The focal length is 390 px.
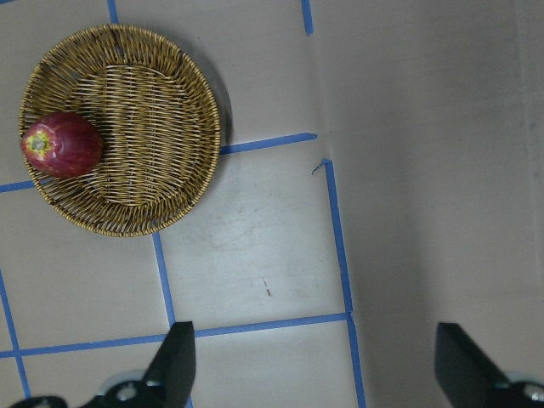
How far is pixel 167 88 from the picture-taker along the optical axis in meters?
0.495

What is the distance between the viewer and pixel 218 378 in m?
0.538

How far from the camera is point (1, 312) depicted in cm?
55.3

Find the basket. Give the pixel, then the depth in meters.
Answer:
[145,127], 0.503 meters

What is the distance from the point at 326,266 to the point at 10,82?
0.480 meters

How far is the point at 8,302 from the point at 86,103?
0.302m

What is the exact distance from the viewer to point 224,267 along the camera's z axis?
0.521 metres

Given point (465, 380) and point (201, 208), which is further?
point (201, 208)

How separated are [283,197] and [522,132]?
297mm

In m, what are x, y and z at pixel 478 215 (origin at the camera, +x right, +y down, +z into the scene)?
(0.252, 0.012, 0.485)

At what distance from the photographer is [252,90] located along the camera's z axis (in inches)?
19.37

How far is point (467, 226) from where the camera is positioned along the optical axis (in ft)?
1.599

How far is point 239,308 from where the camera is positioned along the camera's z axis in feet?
1.723

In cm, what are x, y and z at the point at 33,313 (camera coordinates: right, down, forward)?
(-33.7, 15.1, 55.1)

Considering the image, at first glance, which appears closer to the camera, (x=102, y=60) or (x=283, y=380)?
(x=102, y=60)

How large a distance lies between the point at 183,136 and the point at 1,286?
336 millimetres

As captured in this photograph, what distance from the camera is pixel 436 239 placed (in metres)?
0.493

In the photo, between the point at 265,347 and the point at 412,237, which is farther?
the point at 265,347
